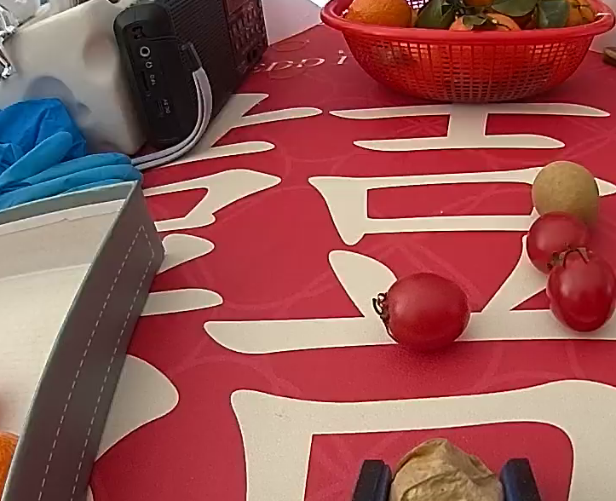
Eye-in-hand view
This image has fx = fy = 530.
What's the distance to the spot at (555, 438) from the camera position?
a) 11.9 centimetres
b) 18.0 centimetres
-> a
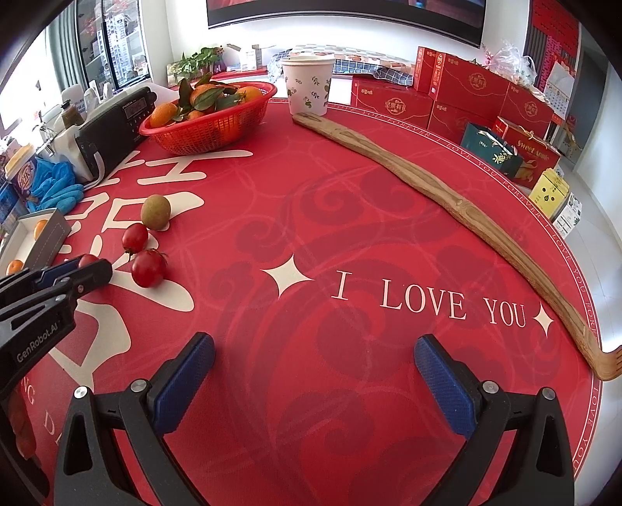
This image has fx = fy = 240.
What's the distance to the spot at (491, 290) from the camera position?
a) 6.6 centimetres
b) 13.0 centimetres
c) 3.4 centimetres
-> b
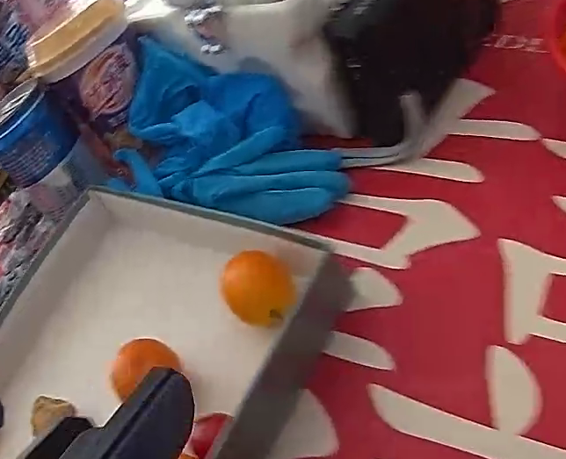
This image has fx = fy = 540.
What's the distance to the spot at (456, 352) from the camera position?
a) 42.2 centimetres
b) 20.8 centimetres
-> b
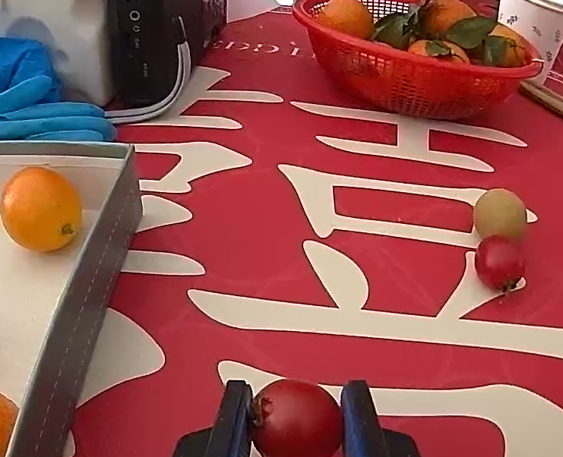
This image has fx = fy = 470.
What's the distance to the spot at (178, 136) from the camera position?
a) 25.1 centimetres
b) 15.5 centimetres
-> a
